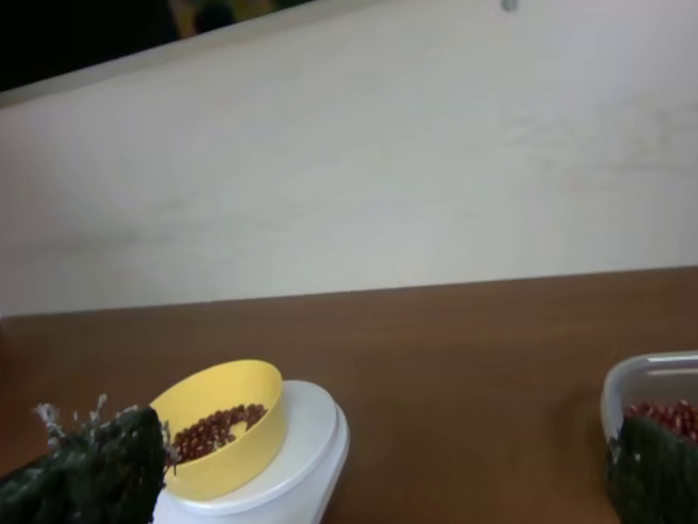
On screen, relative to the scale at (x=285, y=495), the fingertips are higher.
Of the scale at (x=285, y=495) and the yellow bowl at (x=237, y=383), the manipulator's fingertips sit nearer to the scale.
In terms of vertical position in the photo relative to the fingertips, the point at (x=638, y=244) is further up.
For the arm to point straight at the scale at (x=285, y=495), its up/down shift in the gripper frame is 22.6 cm down.
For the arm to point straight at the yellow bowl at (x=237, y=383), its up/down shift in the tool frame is 19.9 cm down.
